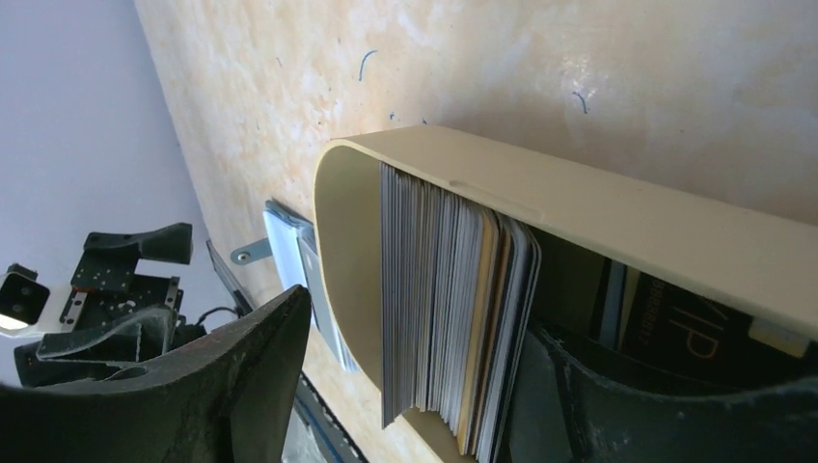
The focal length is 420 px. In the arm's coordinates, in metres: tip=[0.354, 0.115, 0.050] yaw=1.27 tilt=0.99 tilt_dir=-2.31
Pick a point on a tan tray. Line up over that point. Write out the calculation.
Tan tray: at (628, 217)
Going straight down, the gripper lands at: (472, 260)
Offset right in the image ≈ 0.067 m
Offset up in the image ≈ 0.055 m
Image right, in the arm's axes = (cos(yaw), sin(yaw)) = (cos(1.27), sin(1.27)) = (0.296, 0.955)
Image up, in the arm's axes = (-sin(yaw), cos(yaw)) = (-0.955, 0.296)
Move = offset right × image right + offset up × image up = 0.067 × (0.296, 0.955) + 0.055 × (-0.955, 0.296) = (-0.033, 0.080) m
New position = tip + move = (0.354, 0.115) + (-0.033, 0.080) = (0.321, 0.195) m
Length of the move = √((-0.033)² + 0.080²) = 0.087 m
Already lined up (within 0.02 m)? 0.087 ≥ 0.02, so no
